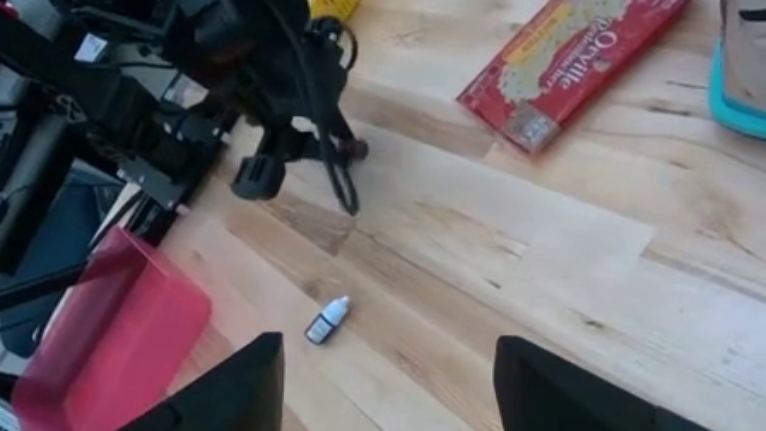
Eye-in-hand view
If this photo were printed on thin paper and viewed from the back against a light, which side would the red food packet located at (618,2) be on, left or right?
Left.
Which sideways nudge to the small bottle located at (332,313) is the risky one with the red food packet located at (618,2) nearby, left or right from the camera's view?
Right.
